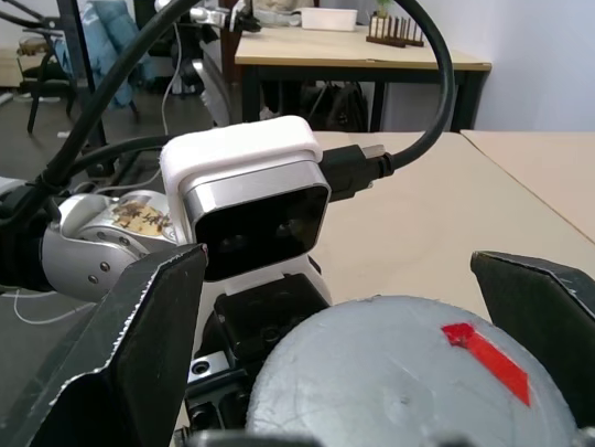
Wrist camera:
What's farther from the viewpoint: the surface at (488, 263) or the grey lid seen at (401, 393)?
The surface at (488, 263) is the more distant one.
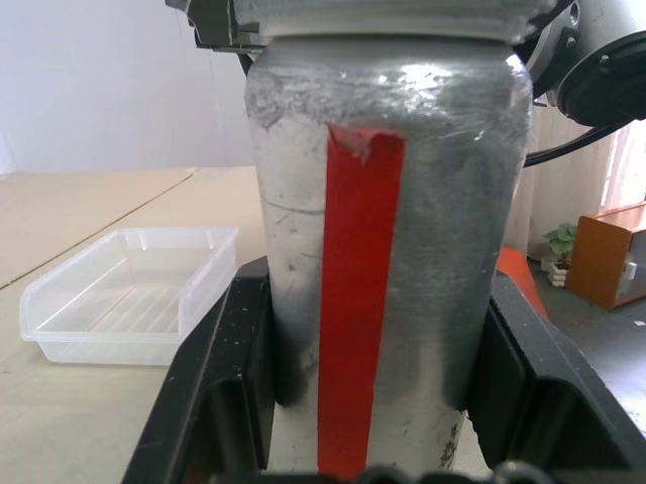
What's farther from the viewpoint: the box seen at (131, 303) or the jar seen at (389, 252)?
The box is the more distant one.
